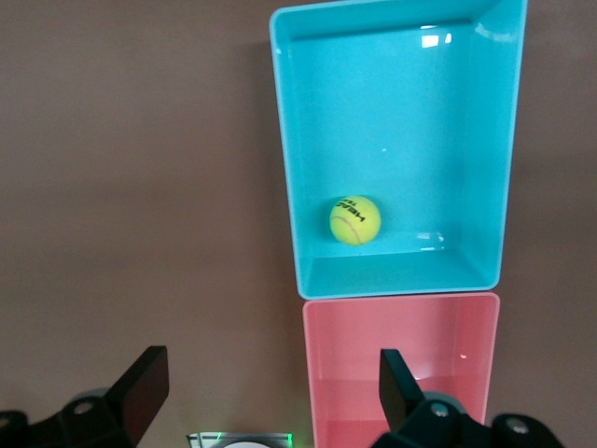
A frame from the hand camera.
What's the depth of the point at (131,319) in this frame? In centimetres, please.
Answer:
59.5
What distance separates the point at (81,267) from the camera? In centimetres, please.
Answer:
56.7
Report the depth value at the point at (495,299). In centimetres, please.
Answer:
43.9
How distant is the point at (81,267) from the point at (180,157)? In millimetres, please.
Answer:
250
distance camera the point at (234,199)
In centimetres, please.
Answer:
51.7
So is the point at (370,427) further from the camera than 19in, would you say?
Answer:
Yes
